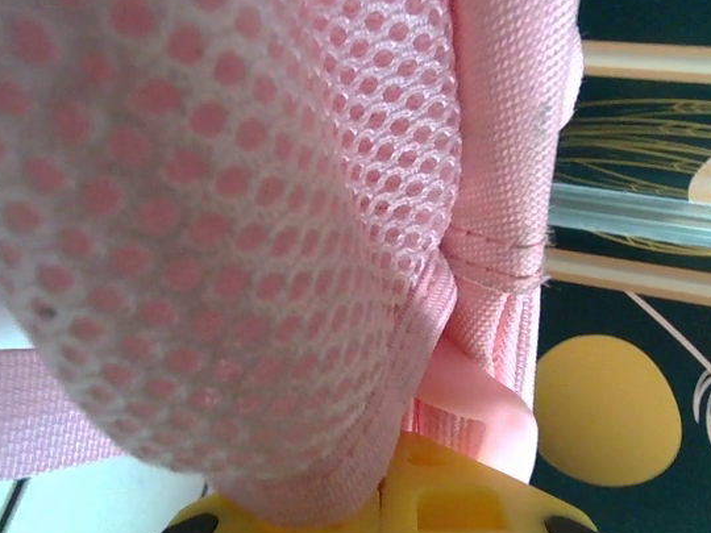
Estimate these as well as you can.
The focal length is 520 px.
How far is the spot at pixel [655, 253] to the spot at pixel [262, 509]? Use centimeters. The distance is about 72.7 cm.
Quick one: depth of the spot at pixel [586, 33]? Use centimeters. Estimated at 45.3 cm.
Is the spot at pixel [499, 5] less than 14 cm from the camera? yes
